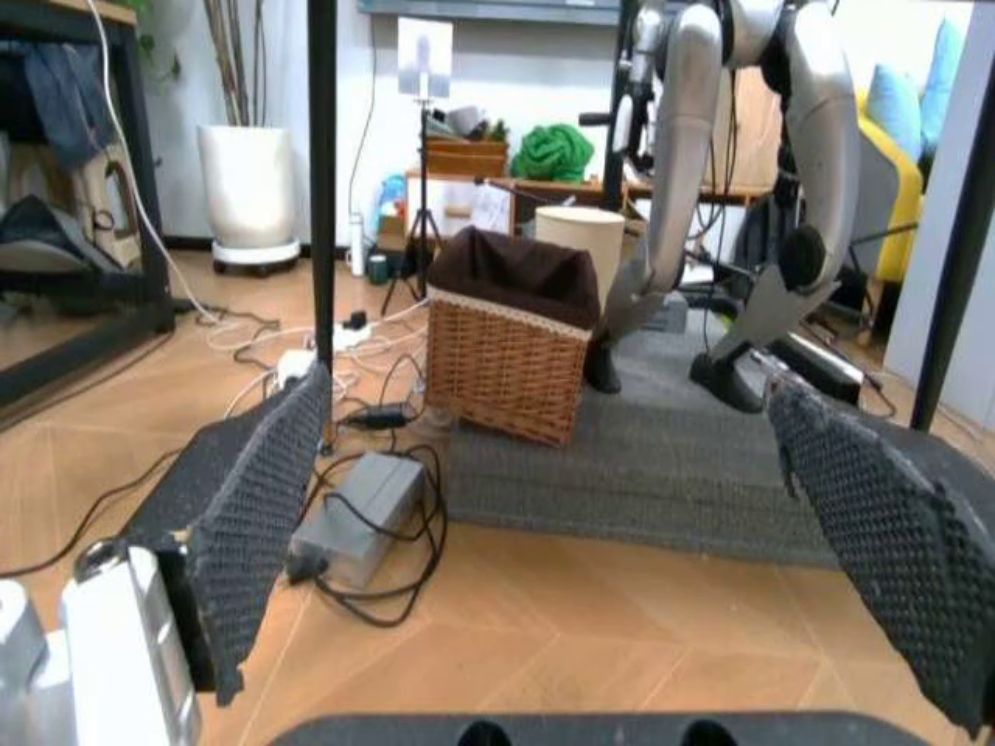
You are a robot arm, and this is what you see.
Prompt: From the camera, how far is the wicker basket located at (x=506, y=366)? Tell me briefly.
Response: From the viewpoint of this photo, the wicker basket located at (x=506, y=366) is 94.0 cm away.

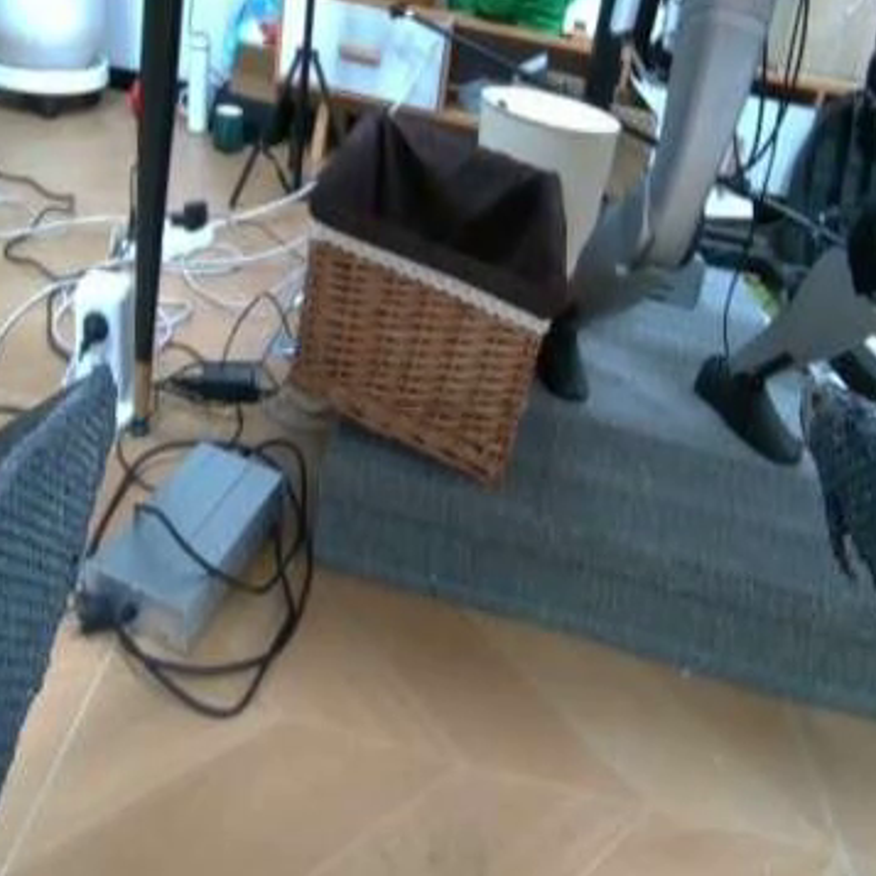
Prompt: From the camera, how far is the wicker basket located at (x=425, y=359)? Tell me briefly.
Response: From the viewpoint of this photo, the wicker basket located at (x=425, y=359) is 98.9 cm away.

